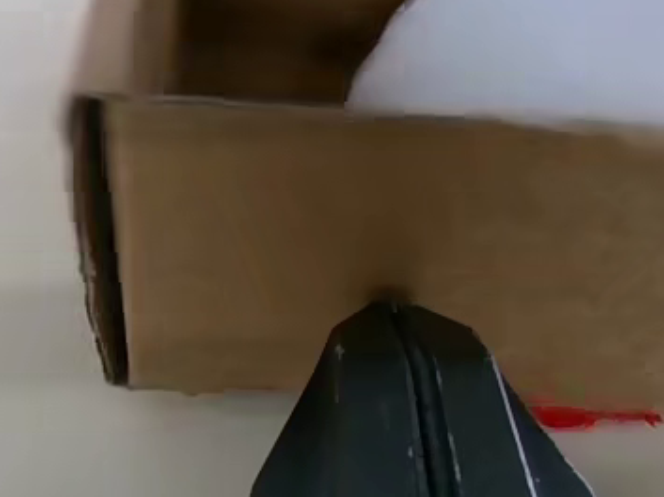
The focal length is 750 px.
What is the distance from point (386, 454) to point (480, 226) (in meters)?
0.035

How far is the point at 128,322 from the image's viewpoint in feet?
0.324

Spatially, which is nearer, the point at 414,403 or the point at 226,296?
the point at 414,403

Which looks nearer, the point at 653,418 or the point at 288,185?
the point at 288,185

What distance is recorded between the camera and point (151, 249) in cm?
8.8

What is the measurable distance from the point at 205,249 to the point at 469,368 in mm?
35

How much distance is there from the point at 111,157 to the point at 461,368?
1.66 inches

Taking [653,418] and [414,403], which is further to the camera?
[653,418]

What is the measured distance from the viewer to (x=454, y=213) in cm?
8.5

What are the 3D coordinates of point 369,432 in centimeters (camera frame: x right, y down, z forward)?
(0.3, 1.6, 6.3)

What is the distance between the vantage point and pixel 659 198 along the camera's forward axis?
85 mm

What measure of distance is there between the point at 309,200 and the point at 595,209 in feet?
0.109

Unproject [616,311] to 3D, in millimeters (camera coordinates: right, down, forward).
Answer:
(39, 9, 101)

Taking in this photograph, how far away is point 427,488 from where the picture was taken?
0.059m

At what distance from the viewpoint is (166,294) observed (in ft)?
0.310

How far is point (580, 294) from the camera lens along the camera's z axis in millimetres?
98

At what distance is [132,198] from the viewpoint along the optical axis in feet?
0.271

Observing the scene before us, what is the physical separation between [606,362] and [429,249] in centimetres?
4.0

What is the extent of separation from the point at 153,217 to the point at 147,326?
0.068 ft

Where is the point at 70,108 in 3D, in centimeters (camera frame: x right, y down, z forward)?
(-2.7, -1.4, 7.7)

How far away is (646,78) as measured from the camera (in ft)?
0.351
